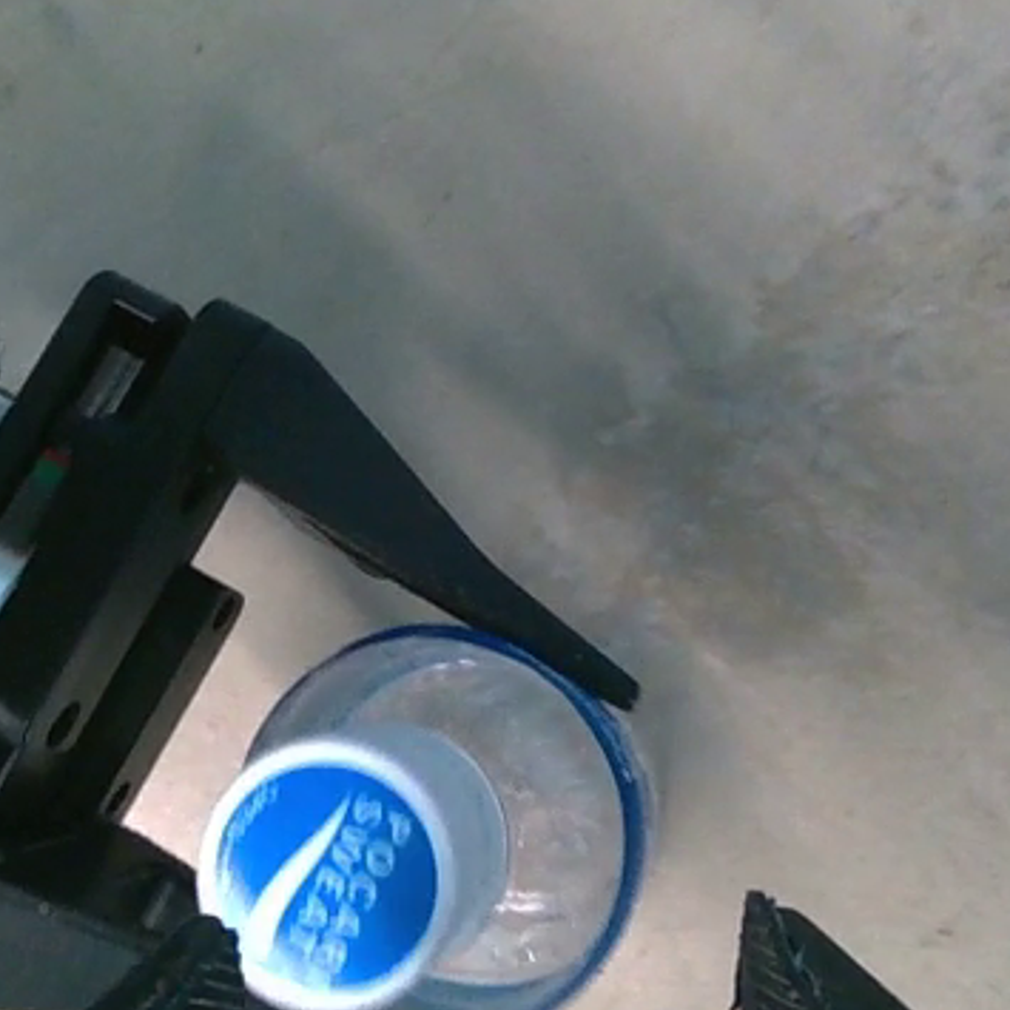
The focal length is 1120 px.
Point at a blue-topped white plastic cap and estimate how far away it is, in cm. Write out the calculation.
Location: (322, 852)
Opposite edges: (200, 904), (451, 853)
Size in pixels = √((451 - 200)² + (904 - 853)²) = 256 px
True size ≈ 2.8 cm
Distance = focal length · true size / size in pixels = 1120 · 2.8 / 256 = 12.2 cm
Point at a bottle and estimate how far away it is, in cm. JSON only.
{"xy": [425, 846], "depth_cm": 11.9}
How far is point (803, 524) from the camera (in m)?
0.278
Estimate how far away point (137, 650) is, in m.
0.199
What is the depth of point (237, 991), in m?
0.094
